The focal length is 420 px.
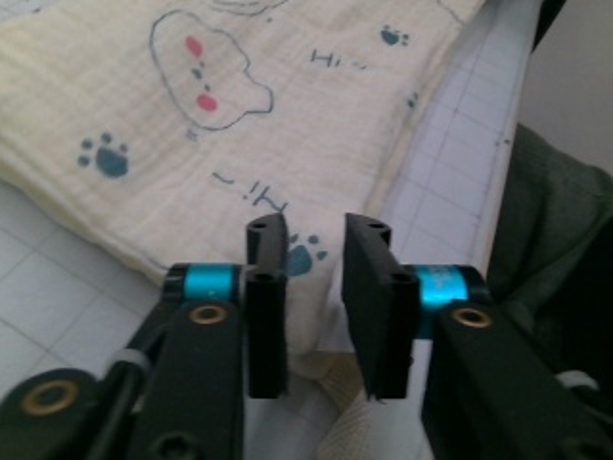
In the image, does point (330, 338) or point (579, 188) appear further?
point (579, 188)

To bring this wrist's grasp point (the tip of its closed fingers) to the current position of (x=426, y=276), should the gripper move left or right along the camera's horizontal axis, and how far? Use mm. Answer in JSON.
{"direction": "right", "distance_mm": 22}

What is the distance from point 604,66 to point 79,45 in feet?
3.365

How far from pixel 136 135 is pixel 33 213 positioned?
40 mm

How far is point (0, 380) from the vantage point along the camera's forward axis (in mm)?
90

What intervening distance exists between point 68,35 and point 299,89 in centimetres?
9.0

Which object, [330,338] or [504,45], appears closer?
[330,338]

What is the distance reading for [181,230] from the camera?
115mm

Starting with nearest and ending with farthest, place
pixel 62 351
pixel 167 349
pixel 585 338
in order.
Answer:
pixel 167 349
pixel 62 351
pixel 585 338

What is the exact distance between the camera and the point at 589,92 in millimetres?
905

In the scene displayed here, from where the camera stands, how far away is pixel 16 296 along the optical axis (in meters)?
0.102

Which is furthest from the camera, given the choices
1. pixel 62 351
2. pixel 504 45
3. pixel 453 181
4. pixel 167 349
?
pixel 504 45

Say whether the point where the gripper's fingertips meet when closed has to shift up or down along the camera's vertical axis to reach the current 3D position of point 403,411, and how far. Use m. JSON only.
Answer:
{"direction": "down", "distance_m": 0.041}

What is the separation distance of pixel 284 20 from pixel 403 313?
0.578ft

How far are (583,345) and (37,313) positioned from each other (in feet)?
0.826

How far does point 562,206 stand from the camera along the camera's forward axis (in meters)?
0.296

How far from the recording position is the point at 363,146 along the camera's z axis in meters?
0.165

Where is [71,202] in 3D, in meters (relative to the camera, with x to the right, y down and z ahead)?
(-0.066, -0.008, 0.111)

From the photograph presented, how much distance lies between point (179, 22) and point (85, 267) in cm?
10.7

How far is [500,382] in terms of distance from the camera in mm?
56

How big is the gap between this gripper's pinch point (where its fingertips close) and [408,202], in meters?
0.063

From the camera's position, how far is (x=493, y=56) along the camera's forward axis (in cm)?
25.6

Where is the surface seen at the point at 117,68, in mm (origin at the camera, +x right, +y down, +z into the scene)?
(-65, -55, 136)

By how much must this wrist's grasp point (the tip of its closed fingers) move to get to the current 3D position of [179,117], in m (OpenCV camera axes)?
(-0.047, -0.046, 0.032)

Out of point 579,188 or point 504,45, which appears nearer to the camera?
point 504,45

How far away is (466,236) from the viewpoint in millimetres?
158

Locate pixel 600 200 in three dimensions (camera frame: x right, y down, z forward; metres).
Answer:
(0.203, -0.021, 0.304)
